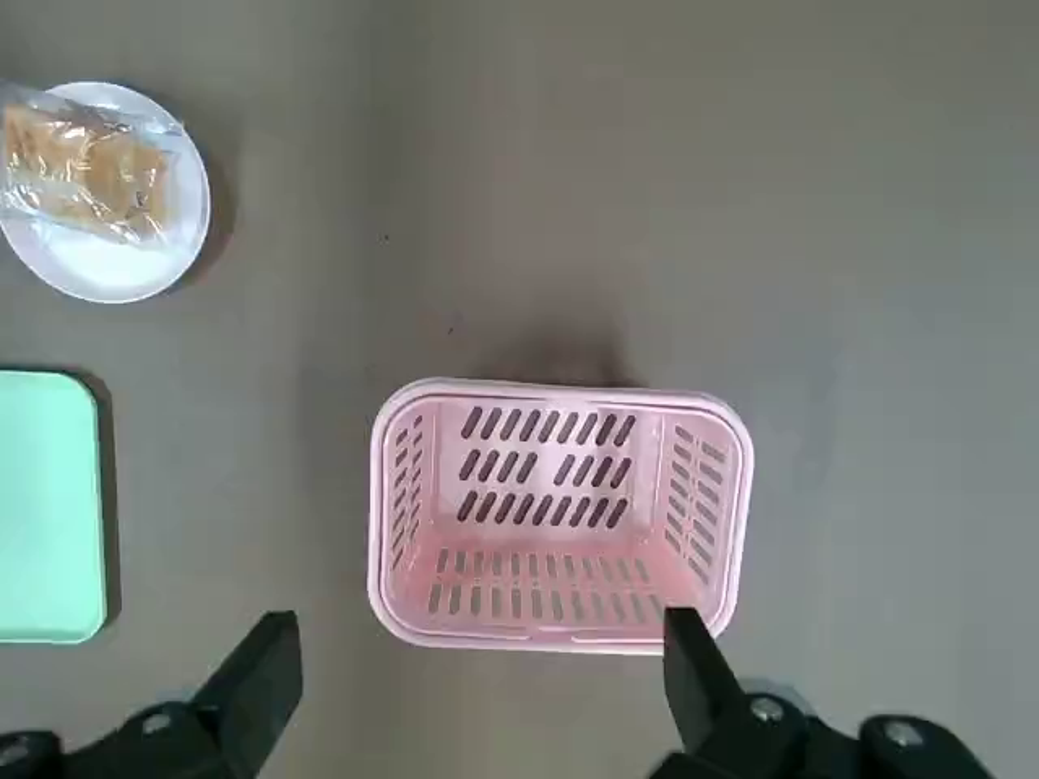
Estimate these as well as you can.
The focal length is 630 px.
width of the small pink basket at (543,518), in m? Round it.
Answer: Roughly 0.28 m.
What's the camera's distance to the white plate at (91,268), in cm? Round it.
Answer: Depth: 56 cm.
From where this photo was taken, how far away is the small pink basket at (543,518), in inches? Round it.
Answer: Maybe 24 in.
